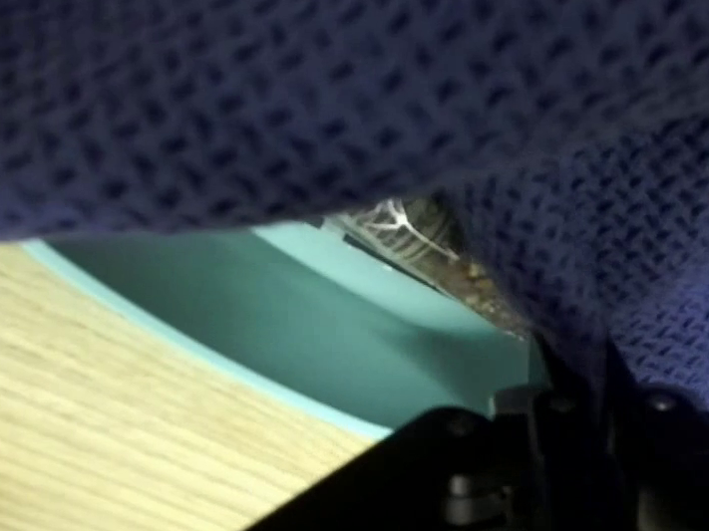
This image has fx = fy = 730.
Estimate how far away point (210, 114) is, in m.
0.089
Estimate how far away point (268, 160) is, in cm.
9.0
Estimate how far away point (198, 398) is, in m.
0.204
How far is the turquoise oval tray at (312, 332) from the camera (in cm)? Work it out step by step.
Real span: about 4.3 cm
Edge pixels: (242, 379), (320, 230)
Span in the image = sqrt((320 - 242)^2 + (379 - 230)^2) = 168 px
Distance from the camera = focal length * real span / span in the image = 730 * 4.3 / 168 = 18.7 cm
